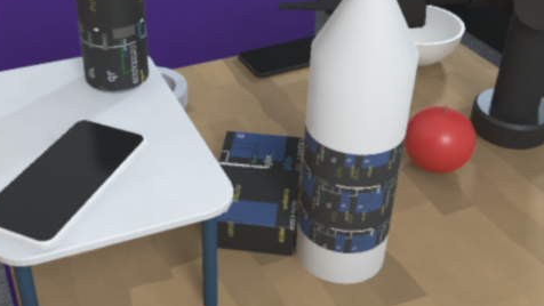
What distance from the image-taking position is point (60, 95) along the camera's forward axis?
698 millimetres

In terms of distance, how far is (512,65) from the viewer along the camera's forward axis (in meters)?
0.859

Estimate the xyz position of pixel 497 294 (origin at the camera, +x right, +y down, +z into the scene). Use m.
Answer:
(0.212, 0.133, 0.707)

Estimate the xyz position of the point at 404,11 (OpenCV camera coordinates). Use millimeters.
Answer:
(160, -172, 882)

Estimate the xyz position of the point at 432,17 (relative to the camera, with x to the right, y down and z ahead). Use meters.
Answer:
(0.241, -0.205, 1.097)

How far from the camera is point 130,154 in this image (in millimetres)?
610

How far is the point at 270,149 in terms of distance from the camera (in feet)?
2.667

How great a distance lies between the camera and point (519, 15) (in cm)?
80.4

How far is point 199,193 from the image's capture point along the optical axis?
0.585 metres

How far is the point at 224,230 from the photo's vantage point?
0.720m

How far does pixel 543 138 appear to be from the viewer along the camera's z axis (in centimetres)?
89.6

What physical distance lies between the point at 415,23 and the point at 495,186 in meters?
0.217

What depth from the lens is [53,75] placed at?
28.65 inches
